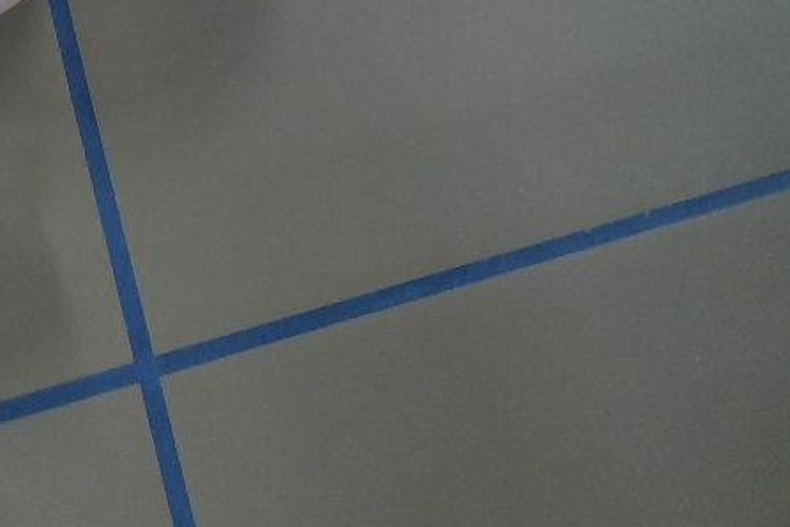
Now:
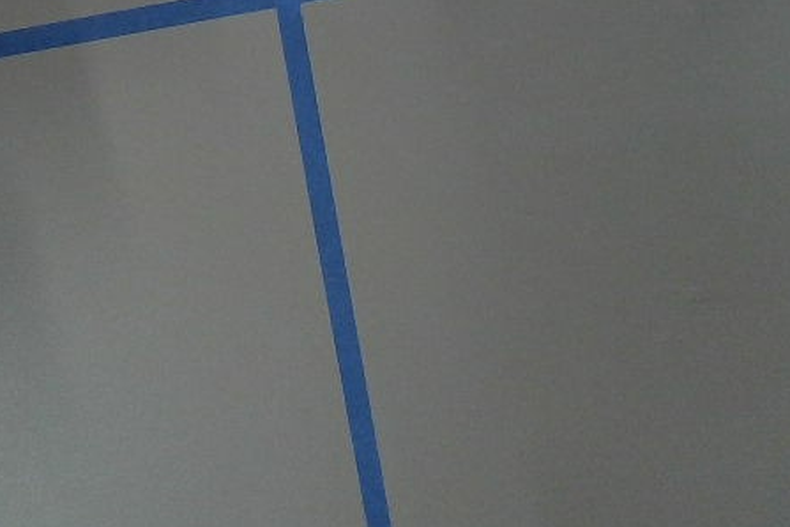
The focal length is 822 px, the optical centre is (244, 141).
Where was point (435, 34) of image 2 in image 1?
[273, 391]
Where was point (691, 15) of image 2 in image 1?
[477, 352]
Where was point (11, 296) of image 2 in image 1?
out of view
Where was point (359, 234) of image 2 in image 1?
out of view
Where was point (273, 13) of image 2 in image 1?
[137, 387]
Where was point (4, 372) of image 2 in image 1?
out of view
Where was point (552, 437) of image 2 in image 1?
out of view
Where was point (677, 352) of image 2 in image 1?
out of view
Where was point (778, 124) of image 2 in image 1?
[565, 436]
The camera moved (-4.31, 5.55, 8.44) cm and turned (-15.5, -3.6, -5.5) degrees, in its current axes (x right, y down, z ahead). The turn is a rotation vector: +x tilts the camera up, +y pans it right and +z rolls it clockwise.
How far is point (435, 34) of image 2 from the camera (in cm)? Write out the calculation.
Same point in image 1: (273, 391)
Lens distortion: small
Corrected for the turn = (273, 391) rotated by (15.5, 3.6, 5.5) degrees = (310, 166)
Disparity in y = 166 - 34 = 132 px
Pixels from centre = 166 - 141 = 25 px
Depth = (focal length * move down - pixels from centre * move ahead) / disparity = (822 * 5.55 - 25 * 8.44) / 132 = (4562.1 - 211) / 132 = 4351.1 / 132 = 33.0 cm
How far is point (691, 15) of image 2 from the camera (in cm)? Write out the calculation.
Same point in image 1: (477, 352)
Lens distortion: small
Corrected for the turn = (477, 352) rotated by (15.5, 3.6, 5.5) degrees = (514, 150)
Disparity in x = 514 - 691 = -177 px
Pixels from centre = 514 - 244 = 270 px
Depth = (focal length * move right - pixels from centre * move ahead) / disparity = (822 * (-4.31) - 270 * 8.44) / (-177) = (-3542.82 - 2278.8) / (-177) = -5821.62 / (-177) = 32.9 cm
